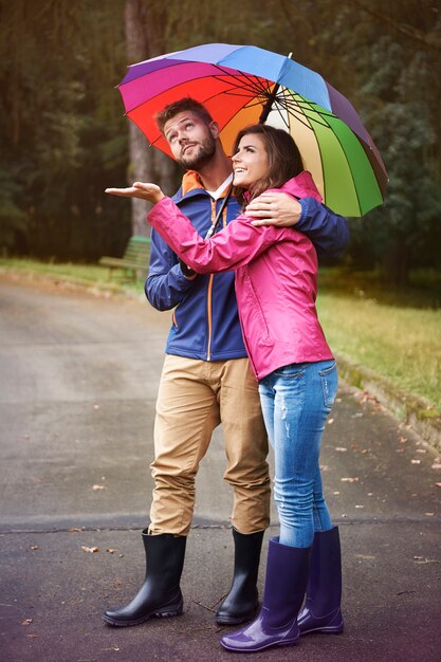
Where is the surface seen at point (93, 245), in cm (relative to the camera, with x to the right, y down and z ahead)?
(-474, -318, 3831)

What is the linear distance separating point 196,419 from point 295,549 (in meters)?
0.69

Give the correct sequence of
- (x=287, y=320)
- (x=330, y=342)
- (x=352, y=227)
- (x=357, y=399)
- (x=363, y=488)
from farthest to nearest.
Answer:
(x=352, y=227), (x=330, y=342), (x=357, y=399), (x=363, y=488), (x=287, y=320)

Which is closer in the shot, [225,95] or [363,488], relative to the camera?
[225,95]

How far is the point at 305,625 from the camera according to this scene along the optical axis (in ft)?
13.2

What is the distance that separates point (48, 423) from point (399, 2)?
21.0 feet

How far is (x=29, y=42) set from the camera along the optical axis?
13578 millimetres

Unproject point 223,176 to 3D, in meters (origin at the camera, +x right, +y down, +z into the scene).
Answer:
(0.01, -0.64, 4.23)

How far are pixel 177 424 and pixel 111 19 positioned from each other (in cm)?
1639

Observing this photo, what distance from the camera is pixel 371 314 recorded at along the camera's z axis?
15312mm

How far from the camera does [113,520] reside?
227 inches

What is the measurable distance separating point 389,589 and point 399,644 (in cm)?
67

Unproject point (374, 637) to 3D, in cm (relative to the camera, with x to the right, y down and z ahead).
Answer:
(61, 120, 402)

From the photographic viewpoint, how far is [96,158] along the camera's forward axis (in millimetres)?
34344

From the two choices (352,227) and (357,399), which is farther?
(352,227)

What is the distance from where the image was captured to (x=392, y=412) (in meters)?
8.45

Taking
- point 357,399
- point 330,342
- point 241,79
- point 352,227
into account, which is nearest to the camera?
point 241,79

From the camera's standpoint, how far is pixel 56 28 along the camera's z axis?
1305cm

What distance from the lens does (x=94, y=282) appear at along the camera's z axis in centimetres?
1952

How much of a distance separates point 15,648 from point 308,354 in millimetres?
1580

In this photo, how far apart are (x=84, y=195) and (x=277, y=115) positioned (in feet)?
108

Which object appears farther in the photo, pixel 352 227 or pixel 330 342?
pixel 352 227

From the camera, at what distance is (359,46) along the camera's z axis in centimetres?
2180
